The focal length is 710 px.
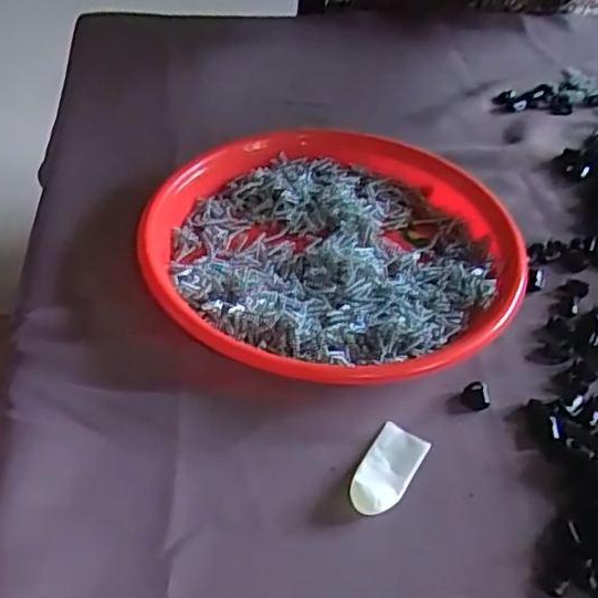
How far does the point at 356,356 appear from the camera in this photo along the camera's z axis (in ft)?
1.300

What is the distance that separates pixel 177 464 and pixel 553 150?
0.394m

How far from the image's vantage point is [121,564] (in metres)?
0.317

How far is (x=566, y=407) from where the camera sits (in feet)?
1.282

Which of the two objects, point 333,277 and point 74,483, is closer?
point 74,483

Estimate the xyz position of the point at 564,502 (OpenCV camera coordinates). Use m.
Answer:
(0.131, 0.100, 0.350)

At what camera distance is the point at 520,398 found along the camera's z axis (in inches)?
15.62

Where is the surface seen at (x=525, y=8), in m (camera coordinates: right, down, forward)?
(0.225, -0.289, 0.722)

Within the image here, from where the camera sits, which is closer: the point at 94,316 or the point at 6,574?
the point at 6,574

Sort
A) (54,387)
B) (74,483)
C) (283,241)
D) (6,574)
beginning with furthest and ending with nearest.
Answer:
(283,241) > (54,387) > (74,483) > (6,574)

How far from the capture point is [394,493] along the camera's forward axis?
347 mm

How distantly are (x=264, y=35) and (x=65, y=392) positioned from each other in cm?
47.9

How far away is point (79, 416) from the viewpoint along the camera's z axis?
0.370m

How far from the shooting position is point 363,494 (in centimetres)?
34.3

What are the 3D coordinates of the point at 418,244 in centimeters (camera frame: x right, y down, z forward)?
(7.9, -3.6, 47.6)

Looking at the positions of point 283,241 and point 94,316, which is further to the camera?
point 283,241

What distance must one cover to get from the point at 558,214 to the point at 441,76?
21.0cm

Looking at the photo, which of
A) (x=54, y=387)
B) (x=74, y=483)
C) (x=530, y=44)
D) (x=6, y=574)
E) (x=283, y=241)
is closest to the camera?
(x=6, y=574)

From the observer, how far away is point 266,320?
1.354 feet

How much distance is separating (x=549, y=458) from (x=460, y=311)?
98 millimetres

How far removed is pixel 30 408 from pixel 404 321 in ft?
0.697

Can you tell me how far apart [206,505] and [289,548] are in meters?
0.045

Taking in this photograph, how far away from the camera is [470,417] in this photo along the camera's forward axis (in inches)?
15.28
